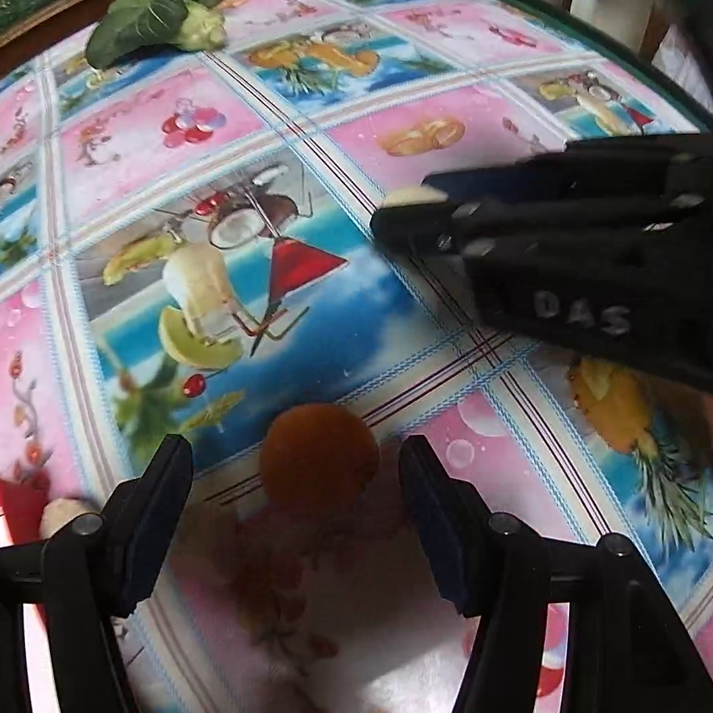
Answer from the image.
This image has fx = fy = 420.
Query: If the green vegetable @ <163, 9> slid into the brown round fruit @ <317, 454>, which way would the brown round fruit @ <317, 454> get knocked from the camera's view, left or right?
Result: right
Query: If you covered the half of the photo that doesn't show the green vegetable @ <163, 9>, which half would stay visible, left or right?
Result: left
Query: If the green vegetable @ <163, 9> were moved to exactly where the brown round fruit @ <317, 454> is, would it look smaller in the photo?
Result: no
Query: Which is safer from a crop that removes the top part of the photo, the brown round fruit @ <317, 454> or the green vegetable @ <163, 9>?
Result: the brown round fruit
